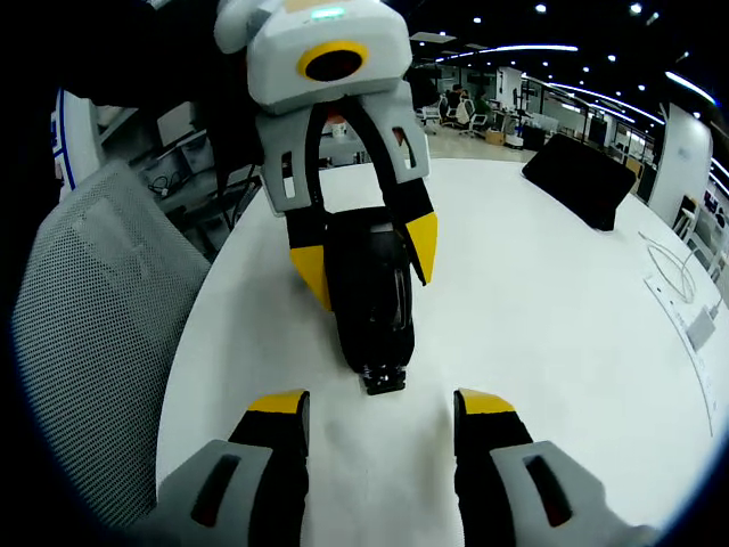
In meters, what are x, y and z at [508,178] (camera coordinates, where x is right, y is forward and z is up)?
(0.265, 0.391, 0.200)

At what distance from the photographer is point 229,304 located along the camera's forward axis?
205mm

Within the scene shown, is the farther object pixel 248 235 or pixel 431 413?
pixel 248 235

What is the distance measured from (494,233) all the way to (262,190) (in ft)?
1.392

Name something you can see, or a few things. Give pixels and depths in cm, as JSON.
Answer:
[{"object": "case", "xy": [371, 296], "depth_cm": 11.5}]

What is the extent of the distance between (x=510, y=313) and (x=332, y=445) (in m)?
0.163

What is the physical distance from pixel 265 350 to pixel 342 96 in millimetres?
177

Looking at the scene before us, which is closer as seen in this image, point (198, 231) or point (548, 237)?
point (548, 237)

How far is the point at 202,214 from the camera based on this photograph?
1104 millimetres

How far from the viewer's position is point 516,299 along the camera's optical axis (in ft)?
0.601

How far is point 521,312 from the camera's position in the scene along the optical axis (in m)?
0.172

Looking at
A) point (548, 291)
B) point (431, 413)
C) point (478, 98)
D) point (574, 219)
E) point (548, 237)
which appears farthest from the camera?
point (478, 98)

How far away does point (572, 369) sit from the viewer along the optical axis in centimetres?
12.7

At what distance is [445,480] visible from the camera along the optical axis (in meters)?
0.095

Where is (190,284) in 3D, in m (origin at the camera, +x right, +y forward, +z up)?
(-0.220, 0.232, -0.005)

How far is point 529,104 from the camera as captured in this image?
353.9 centimetres

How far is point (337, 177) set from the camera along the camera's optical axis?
42.1cm

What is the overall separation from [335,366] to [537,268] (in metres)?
0.213
